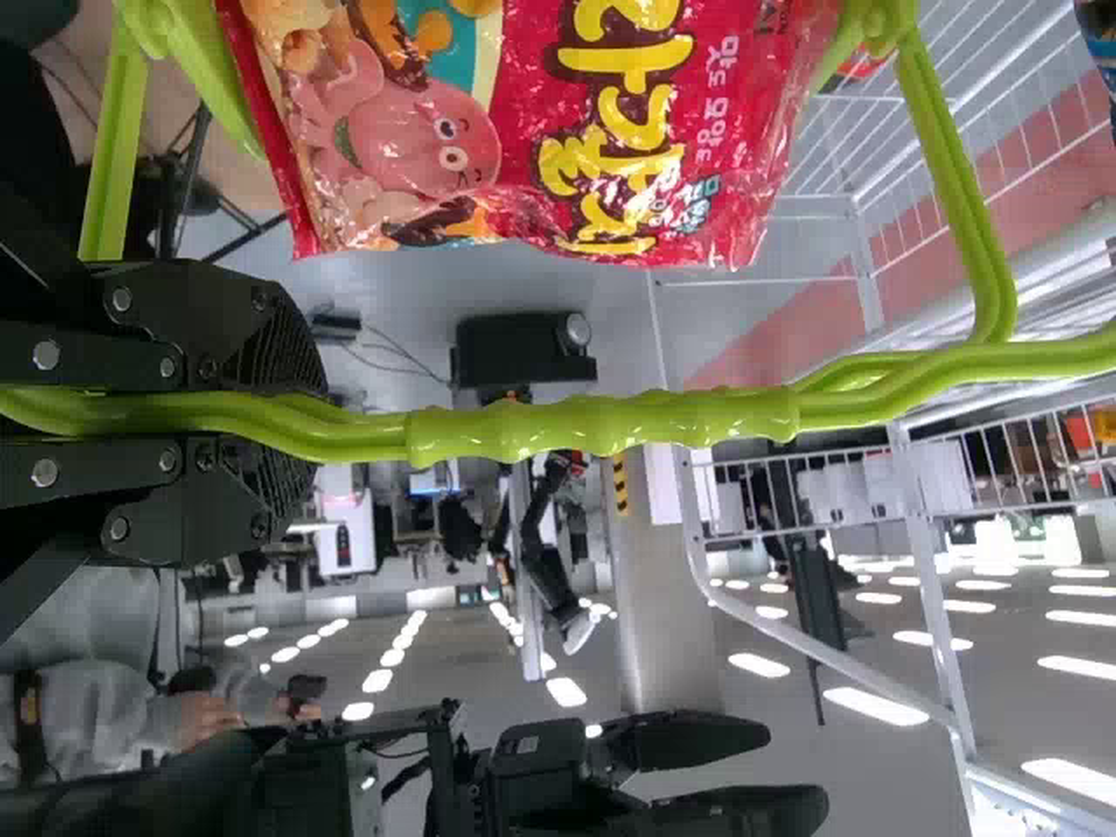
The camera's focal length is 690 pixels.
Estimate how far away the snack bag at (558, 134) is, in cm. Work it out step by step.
Real size ≈ 18.3 cm
Endpoints: (262, 134), (792, 134)
Apparent size = 792 - 262 = 530 px
Depth = focal length · real size / apparent size = 690 · 18.3 / 530 = 23.8 cm
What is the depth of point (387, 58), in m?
0.214
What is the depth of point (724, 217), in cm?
26.6
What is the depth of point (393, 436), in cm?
16.3
